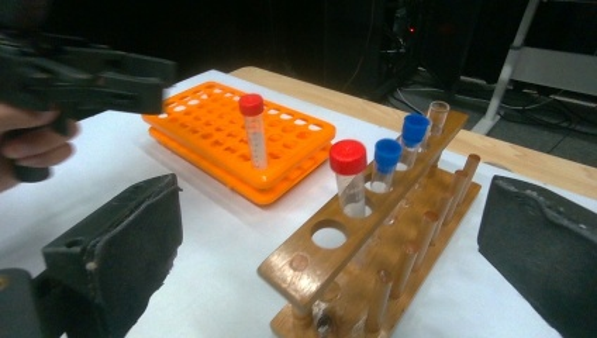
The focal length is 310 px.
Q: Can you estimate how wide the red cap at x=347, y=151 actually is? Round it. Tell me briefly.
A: Around 2 cm, I'd say.
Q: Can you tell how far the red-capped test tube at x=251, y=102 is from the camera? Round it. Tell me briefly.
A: Depth: 25 cm.
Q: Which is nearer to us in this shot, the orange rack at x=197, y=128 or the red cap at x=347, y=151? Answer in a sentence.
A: The red cap is in front.
